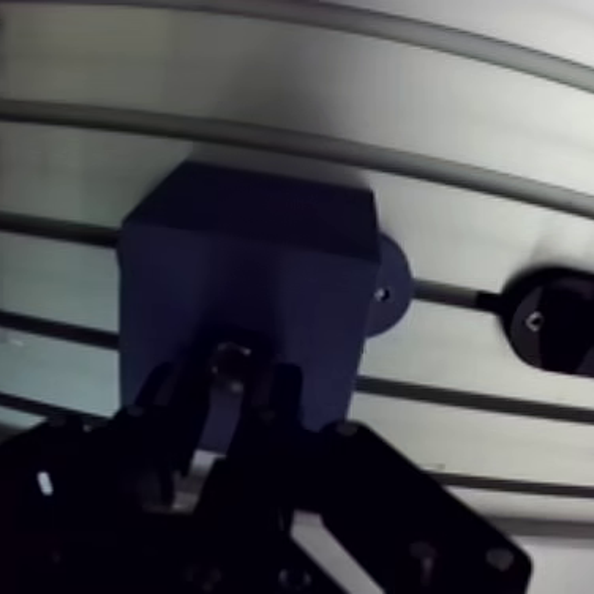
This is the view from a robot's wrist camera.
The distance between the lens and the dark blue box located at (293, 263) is 6.7 inches.
